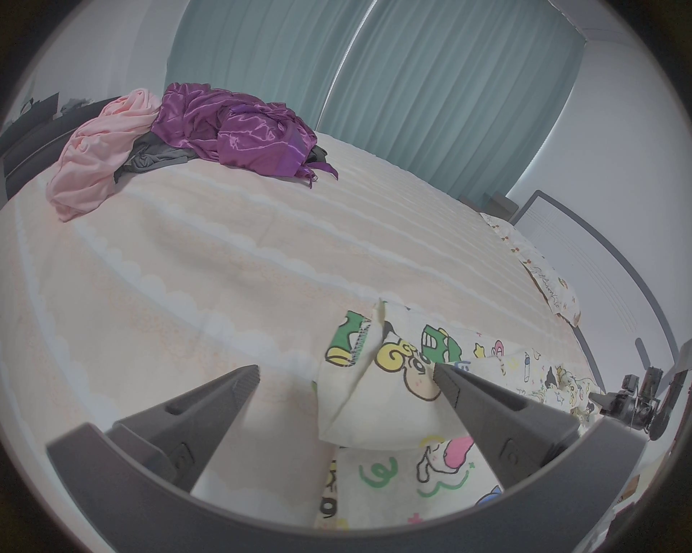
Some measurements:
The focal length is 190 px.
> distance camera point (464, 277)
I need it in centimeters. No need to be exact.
About 27 centimeters.
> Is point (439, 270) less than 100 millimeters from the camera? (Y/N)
N.
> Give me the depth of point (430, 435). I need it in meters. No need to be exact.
About 0.07 meters.
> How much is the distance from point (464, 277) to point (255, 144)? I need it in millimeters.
About 382 millimeters.
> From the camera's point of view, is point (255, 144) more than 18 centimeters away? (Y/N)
Y.
